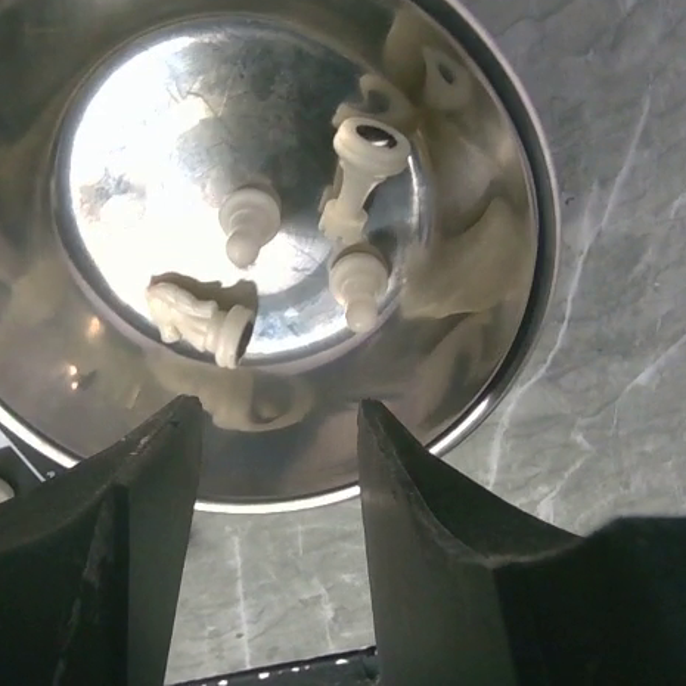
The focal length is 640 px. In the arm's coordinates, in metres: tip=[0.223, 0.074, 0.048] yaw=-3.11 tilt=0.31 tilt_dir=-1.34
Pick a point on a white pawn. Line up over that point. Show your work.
White pawn: at (251, 210)
Going straight down, the gripper lands at: (290, 320)
Gap right in the picture ≈ -0.010 m
Gap up in the picture ≈ 0.033 m
Picture right, in the arm's axes = (cos(yaw), sin(yaw)) = (cos(-3.11), sin(-3.11)) = (-1.000, -0.032)
Picture up, in the arm's axes = (-sin(yaw), cos(yaw)) = (0.032, -1.000)
Move = gap right * picture right + gap up * picture up = -0.010 * (-1.000, -0.032) + 0.033 * (0.032, -1.000) = (0.011, -0.033) m
New position = tip + move = (0.223, 0.074) + (0.011, -0.033) = (0.234, 0.041) m
Distance to move = sqrt(0.011^2 + (-0.033)^2) = 0.035 m
Already lined up (within 0.02 m)? 0.035 >= 0.02, so no
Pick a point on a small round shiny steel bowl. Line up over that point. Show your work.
Small round shiny steel bowl: at (108, 99)
Going straight down, the gripper lands at: (290, 320)
Gap right in the picture ≈ -0.042 m
Gap up in the picture ≈ 0.060 m
Picture right, in the arm's axes = (cos(yaw), sin(yaw)) = (cos(-3.11), sin(-3.11)) = (-1.000, -0.032)
Picture up, in the arm's axes = (-sin(yaw), cos(yaw)) = (0.032, -1.000)
Move = gap right * picture right + gap up * picture up = -0.042 * (-1.000, -0.032) + 0.060 * (0.032, -1.000) = (0.044, -0.059) m
New position = tip + move = (0.223, 0.074) + (0.044, -0.059) = (0.267, 0.015) m
Distance to move = sqrt(0.044^2 + (-0.059)^2) = 0.074 m
Already lined up (within 0.02 m)? 0.074 >= 0.02, so no
